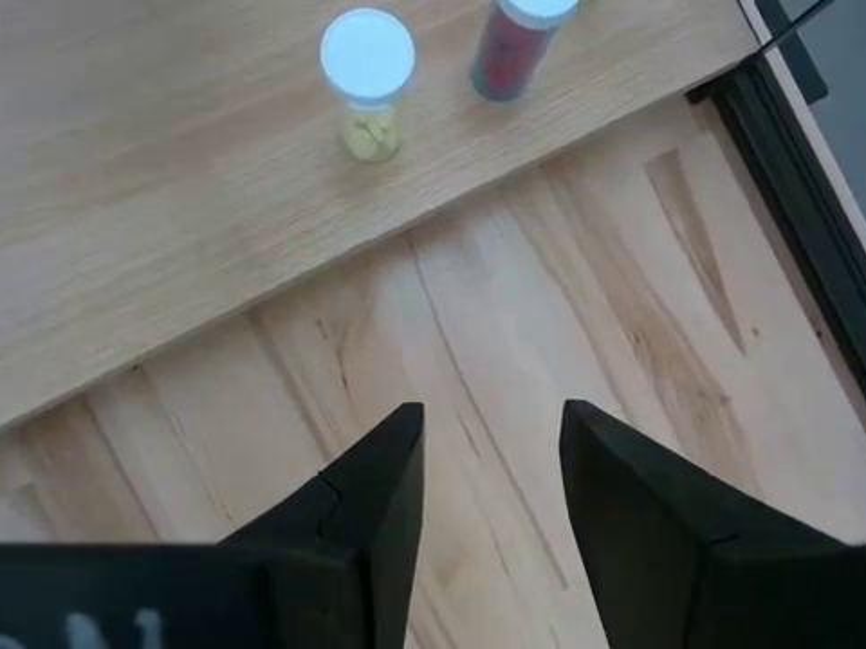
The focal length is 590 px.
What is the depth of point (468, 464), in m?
0.27
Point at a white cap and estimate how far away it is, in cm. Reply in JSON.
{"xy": [368, 44], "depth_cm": 16.2}
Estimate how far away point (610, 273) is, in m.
0.28
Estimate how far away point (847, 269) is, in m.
0.28
